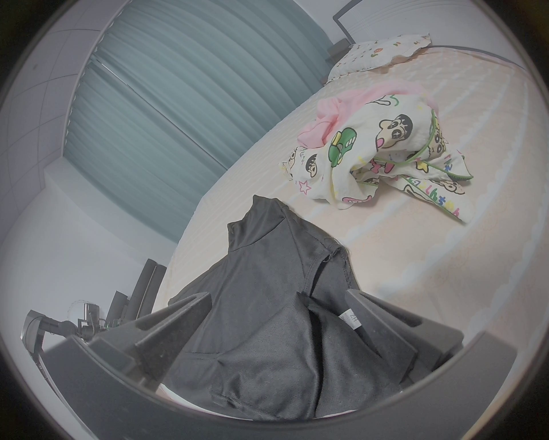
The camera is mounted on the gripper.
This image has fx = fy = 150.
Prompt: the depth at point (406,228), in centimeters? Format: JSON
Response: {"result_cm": 12.8}

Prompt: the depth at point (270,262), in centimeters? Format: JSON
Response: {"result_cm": 23.5}

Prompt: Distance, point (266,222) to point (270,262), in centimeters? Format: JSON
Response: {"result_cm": 9.1}

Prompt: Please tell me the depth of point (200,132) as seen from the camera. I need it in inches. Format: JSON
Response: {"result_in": 50.3}

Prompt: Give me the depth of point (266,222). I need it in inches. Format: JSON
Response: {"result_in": 11.7}

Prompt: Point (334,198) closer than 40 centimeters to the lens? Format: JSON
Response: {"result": true}

